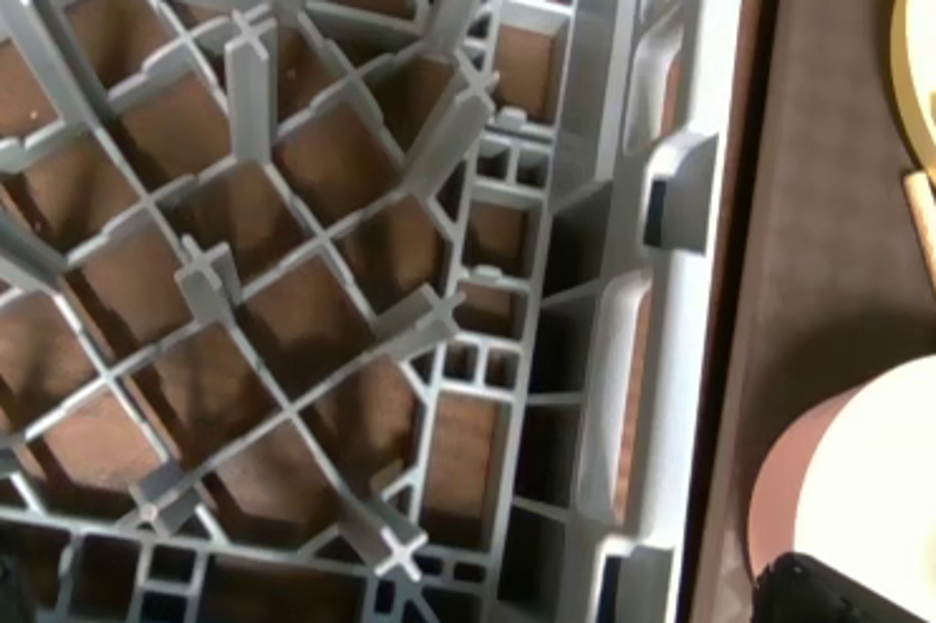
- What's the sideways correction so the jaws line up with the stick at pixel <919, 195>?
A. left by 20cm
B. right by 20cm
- B. right by 20cm
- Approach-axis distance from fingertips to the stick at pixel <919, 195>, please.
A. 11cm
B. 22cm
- B. 22cm
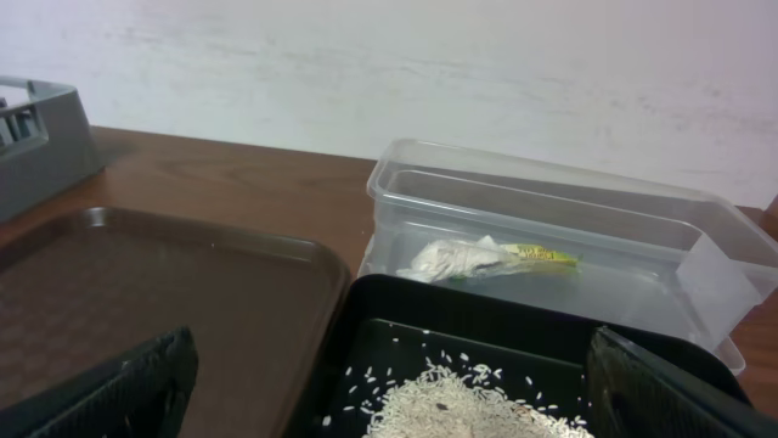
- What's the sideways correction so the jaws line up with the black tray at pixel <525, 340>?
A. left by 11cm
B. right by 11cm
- B. right by 11cm
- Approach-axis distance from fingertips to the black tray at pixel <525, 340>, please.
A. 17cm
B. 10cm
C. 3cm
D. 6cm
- A. 17cm
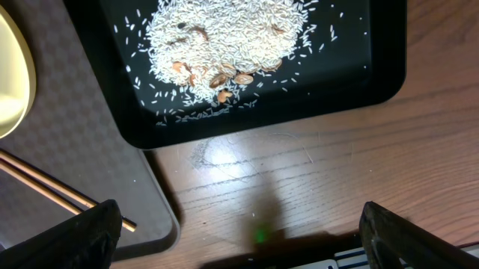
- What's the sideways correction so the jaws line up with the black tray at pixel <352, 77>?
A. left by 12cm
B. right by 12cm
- B. right by 12cm
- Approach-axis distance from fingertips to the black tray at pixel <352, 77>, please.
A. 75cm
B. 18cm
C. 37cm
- B. 18cm
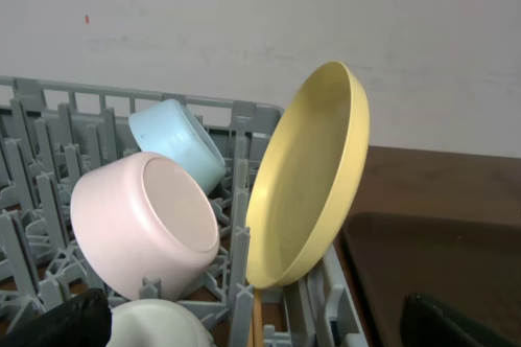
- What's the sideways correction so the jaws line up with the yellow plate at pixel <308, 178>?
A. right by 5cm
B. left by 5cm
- A. right by 5cm
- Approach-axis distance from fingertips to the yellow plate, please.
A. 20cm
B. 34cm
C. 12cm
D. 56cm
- A. 20cm
